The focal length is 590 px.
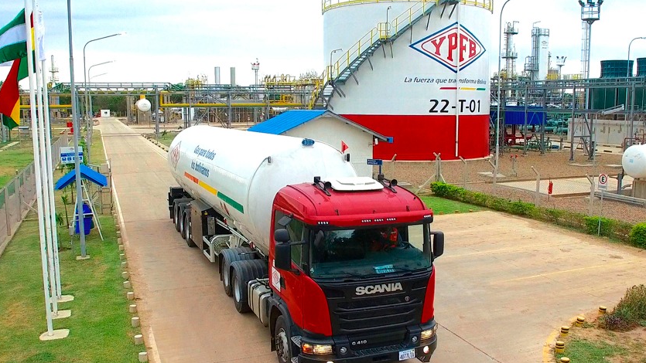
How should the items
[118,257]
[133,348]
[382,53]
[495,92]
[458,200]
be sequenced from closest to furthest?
[133,348] → [118,257] → [458,200] → [382,53] → [495,92]

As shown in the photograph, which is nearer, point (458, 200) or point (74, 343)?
point (74, 343)

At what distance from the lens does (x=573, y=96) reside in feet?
154

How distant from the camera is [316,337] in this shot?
8535mm

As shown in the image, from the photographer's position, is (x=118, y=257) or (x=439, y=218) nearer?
(x=118, y=257)

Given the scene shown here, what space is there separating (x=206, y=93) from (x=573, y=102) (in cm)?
3126

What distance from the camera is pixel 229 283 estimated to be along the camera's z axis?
12923 millimetres

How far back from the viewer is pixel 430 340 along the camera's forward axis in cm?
897

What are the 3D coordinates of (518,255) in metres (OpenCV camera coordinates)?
(5.63, 2.12, 16.75)

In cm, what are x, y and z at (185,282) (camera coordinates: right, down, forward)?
(-329, 242, 1448)

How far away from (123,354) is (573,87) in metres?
42.1

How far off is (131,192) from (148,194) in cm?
101

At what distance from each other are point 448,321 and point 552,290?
3.44 meters

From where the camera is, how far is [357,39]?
126 feet

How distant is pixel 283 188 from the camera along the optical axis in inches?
399

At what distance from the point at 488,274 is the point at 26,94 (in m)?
67.5

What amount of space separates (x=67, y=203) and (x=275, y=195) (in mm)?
15966

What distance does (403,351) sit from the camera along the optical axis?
868cm

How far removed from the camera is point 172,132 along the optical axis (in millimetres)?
77013

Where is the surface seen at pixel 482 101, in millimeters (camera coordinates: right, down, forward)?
(10963, -5503, 39825)

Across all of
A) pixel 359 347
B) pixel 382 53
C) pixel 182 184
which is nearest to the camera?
pixel 359 347

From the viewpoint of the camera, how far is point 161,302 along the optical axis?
42.8ft

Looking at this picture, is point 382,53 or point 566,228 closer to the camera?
point 566,228
